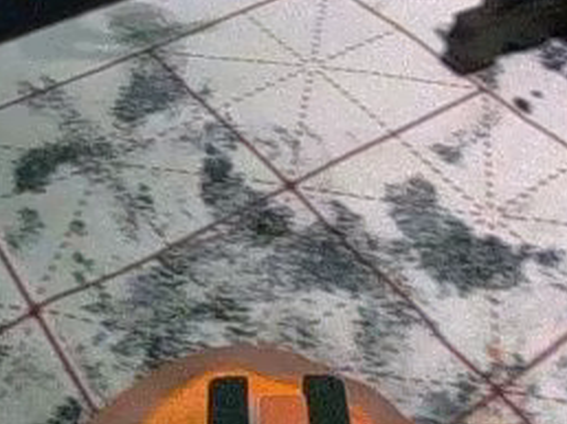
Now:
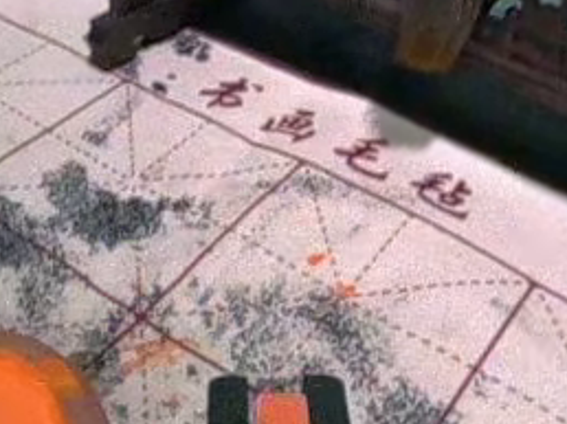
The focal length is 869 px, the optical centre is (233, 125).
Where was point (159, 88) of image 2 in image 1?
[522, 107]
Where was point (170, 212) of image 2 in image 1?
[534, 263]
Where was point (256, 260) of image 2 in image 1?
out of view
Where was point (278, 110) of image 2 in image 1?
out of view
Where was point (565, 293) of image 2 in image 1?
out of view
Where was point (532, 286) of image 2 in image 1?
out of view
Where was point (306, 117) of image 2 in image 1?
out of view
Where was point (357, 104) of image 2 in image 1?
out of view
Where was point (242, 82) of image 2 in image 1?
out of view
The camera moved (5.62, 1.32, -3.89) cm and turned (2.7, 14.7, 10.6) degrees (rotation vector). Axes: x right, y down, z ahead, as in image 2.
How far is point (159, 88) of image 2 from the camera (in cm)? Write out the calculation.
Same point in image 1: (522, 107)
Lens distortion: small
Without the rotation = (522, 107) rotated by (-2.7, -14.7, -10.6) degrees = (286, 118)
Parallax in x = 286 - 159 = 127 px
Pixels from centre = 286 - 233 = 53 px
Depth = (focal length × move right - pixels from centre × move ahead) / parallax = (869 × 5.62 - 53 × (-3.89)) / 127 = (4883.78 - (-206.17)) / 127 = 5089.95 / 127 = 40.1 cm
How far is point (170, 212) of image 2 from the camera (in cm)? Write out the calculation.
Same point in image 1: (534, 263)
Lens distortion: small
Without the rotation = (534, 263) rotated by (-2.7, -14.7, -10.6) degrees = (325, 261)
Parallax in x = 325 - 170 = 155 px
Pixels from centre = 325 - 233 = 92 px
Depth = (focal length × move right - pixels from centre × move ahead) / parallax = (869 × 5.62 - 92 × (-3.89)) / 155 = (4883.78 - (-357.88)) / 155 = 5241.66 / 155 = 33.8 cm
